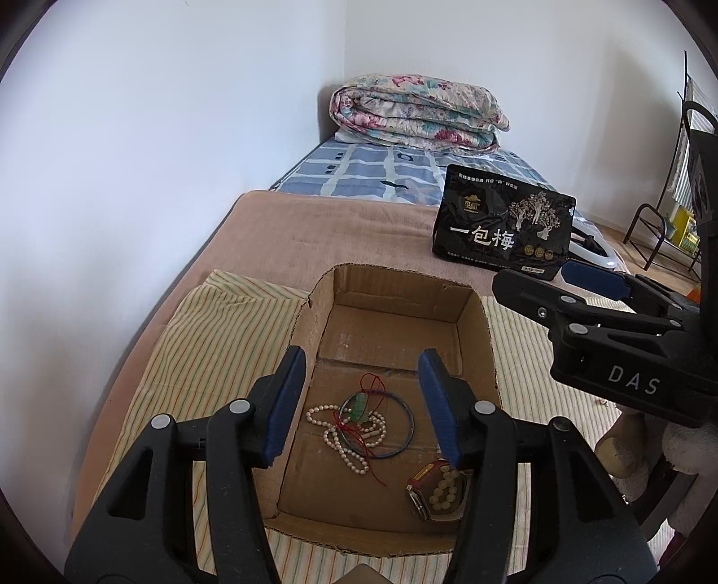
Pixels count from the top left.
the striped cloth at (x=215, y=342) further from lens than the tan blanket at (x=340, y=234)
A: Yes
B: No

B: No

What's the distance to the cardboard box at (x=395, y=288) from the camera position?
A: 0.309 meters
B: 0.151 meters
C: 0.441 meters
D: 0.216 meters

A: 0.309 meters

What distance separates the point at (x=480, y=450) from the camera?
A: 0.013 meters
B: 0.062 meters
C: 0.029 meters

B: 0.062 meters

